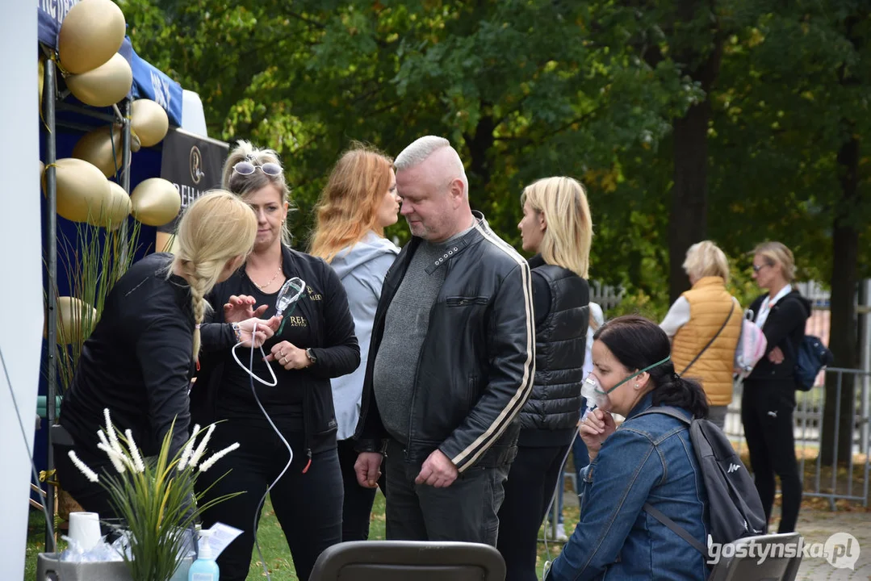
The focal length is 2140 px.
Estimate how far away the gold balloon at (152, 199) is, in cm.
1212.6
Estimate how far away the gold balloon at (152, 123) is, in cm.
1208.0
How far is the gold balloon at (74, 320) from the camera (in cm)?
1004.8
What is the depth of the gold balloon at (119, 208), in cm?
1050.2
